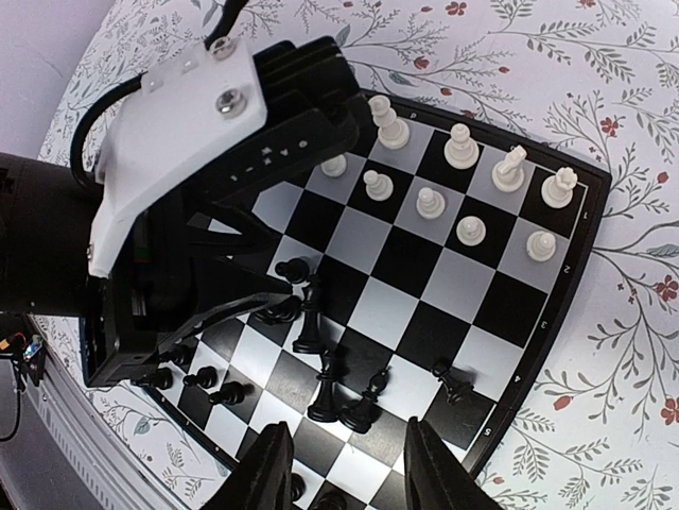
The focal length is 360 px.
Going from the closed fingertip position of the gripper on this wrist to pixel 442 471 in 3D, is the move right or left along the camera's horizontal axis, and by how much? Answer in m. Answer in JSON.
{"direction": "right", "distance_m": 0.020}

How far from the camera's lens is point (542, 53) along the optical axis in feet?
0.645

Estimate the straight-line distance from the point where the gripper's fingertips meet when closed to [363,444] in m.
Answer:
0.116

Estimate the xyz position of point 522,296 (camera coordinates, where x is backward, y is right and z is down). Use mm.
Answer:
(-173, 95, 23)

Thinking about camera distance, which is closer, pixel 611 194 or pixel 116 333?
pixel 116 333

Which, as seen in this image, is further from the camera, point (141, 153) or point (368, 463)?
point (368, 463)

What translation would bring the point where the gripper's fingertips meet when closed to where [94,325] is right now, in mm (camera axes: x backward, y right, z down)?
(-12, -88, -27)

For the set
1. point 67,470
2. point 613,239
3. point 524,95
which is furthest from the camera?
point 67,470

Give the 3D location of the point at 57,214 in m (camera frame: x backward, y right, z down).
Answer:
(-0.091, -0.091, -0.012)

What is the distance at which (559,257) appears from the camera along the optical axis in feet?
0.551

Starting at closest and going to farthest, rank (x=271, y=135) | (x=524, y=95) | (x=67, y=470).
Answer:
1. (x=271, y=135)
2. (x=524, y=95)
3. (x=67, y=470)

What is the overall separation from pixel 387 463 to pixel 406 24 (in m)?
0.301

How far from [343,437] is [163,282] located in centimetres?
14.7

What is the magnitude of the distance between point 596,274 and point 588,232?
0.096 feet

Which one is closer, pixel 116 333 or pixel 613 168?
pixel 116 333

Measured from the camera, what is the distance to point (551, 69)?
0.194 m

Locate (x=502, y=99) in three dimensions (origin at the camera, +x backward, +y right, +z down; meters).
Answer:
(-0.205, 0.104, -0.099)

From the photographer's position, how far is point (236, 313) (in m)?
0.174

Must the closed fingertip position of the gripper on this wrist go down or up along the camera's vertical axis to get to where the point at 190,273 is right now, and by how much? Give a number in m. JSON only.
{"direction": "up", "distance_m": 0.045}

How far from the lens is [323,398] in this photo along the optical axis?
192mm

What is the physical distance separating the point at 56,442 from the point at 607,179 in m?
0.649

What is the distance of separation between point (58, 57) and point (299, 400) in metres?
0.694

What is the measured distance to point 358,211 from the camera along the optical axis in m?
0.212

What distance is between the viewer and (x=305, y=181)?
228 mm

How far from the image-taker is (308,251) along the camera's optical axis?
0.220m

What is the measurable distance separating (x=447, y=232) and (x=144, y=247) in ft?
0.488

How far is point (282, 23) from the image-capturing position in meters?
0.282
